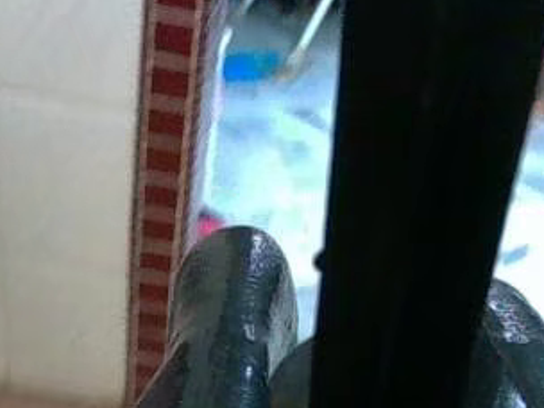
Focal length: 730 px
**is the spot at pixel (408, 65) further away than 2 cm from cam
(Y/N)**
Y

**depth of the spot at pixel (31, 126)**
~87.7 cm

**Range to the spot at pixel (27, 15)?**
~80.9 cm

**Could you estimate how far the spot at pixel (283, 389) is from the camera?**
~6.6 cm

**what depth is the spot at pixel (31, 256) at**
~97.6 cm

